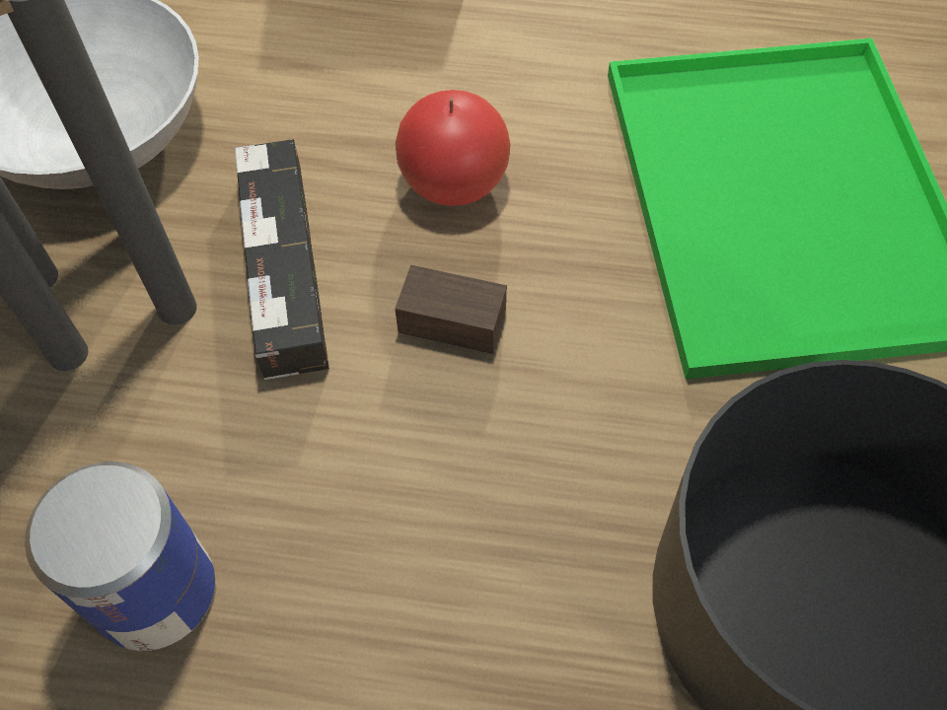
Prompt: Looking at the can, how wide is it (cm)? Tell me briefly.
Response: The width of the can is 7.1 cm.

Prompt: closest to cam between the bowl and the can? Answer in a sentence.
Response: Comparing the bowl and the can, the smaller distance from the camera belongs to the can.

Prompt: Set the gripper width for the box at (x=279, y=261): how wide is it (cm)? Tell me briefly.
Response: The box at (x=279, y=261) measures 4.5 cm across.

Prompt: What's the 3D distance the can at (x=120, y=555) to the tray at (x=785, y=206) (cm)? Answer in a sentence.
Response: A string stretched from the can at (x=120, y=555) to the tray at (x=785, y=206) would measure 52.2 cm.

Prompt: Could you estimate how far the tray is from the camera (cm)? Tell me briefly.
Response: The tray sits 75.8 cm from the camera.

